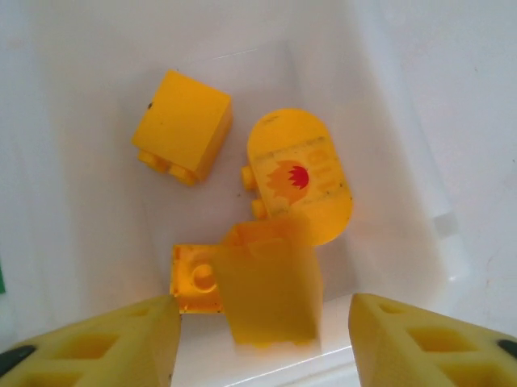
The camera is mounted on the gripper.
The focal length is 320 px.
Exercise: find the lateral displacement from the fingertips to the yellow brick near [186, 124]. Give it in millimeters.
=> left: 34 mm
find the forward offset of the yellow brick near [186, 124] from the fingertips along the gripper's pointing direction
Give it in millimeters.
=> approximately 70 mm
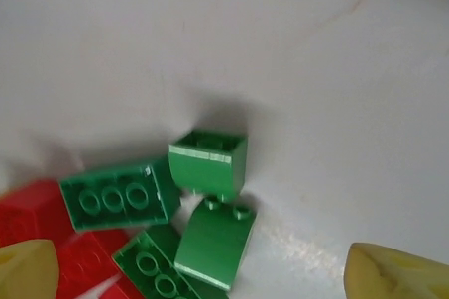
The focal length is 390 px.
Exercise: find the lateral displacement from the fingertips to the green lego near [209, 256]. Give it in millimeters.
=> right: 4 mm
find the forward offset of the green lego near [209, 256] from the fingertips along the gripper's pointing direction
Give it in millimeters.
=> approximately 76 mm
